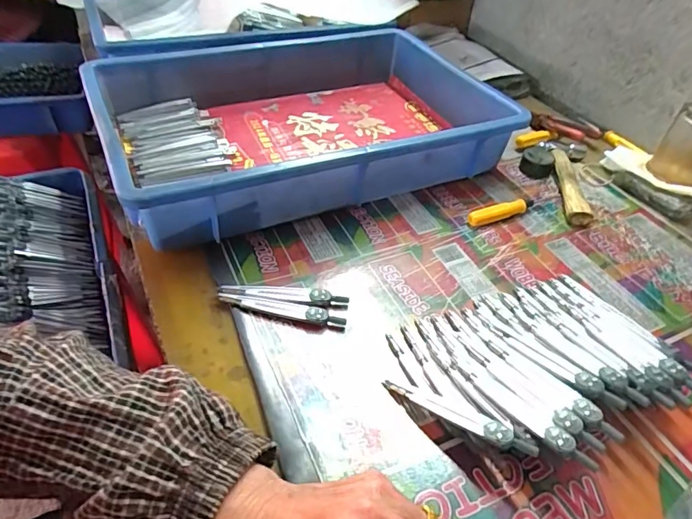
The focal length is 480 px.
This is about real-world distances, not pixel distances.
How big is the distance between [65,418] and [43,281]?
35.8cm

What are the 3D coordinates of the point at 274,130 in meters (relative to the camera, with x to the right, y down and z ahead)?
(-0.091, -0.163, 0.605)

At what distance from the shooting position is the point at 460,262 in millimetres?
463

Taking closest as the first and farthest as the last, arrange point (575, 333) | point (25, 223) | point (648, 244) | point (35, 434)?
point (35, 434) < point (575, 333) < point (648, 244) < point (25, 223)

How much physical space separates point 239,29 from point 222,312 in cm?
44.1

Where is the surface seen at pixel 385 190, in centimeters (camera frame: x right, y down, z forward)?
(4.2, -7.4, 51.0)

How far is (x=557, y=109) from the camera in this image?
73.1 centimetres

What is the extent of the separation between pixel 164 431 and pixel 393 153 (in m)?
0.32

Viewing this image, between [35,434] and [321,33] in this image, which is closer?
[35,434]

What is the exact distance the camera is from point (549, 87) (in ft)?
2.40

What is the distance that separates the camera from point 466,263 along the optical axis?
0.46m

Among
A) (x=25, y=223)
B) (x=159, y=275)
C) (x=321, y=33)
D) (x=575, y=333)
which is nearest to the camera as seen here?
(x=575, y=333)

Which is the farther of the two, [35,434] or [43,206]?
[43,206]

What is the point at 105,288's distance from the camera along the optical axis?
20.96 inches

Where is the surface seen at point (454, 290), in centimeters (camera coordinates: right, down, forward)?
(9.9, 2.8, 43.6)

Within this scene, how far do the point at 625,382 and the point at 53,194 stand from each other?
0.72 m

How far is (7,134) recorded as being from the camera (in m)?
0.83

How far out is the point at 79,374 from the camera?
11.13 inches

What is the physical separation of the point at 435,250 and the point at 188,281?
0.770 feet

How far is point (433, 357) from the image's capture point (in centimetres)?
36.9

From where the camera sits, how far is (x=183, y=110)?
0.60 m

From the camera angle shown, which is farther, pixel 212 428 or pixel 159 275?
pixel 159 275

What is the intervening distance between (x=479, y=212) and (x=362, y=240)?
5.13 inches
